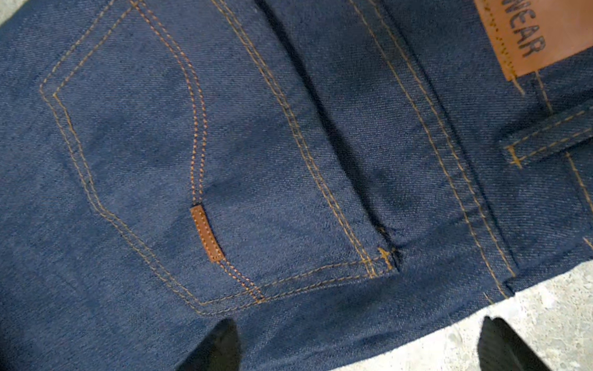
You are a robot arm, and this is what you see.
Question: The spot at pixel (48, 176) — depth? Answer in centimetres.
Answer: about 24.2 cm

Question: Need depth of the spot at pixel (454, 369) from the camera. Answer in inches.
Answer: about 7.0 in

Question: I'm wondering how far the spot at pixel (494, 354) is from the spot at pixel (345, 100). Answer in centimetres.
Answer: about 10.2 cm

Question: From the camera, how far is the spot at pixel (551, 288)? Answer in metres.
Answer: about 0.146 m

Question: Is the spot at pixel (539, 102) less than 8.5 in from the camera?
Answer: yes

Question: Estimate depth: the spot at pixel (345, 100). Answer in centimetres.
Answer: about 15.1 cm

